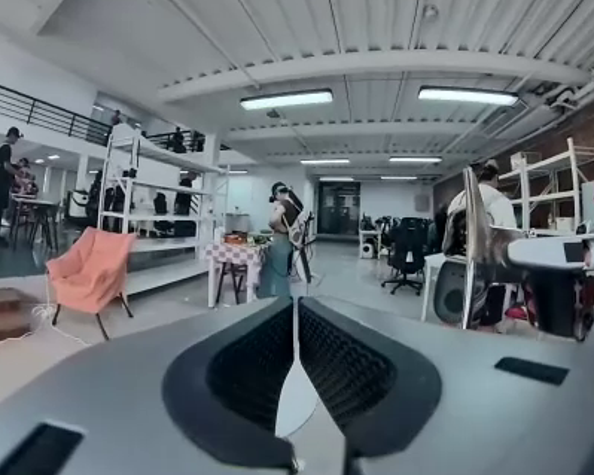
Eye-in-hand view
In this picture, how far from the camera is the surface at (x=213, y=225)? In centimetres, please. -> 415.5 centimetres, roughly.
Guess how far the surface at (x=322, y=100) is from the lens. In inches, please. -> Approximately 87.5 inches.
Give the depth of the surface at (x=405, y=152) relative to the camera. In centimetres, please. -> Somewhere near 483.8 centimetres.
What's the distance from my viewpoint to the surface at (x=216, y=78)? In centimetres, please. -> It's about 223.1 centimetres away.
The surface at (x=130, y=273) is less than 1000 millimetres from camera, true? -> no
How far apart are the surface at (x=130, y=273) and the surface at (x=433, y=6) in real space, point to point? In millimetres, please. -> Just about 4466 millimetres.
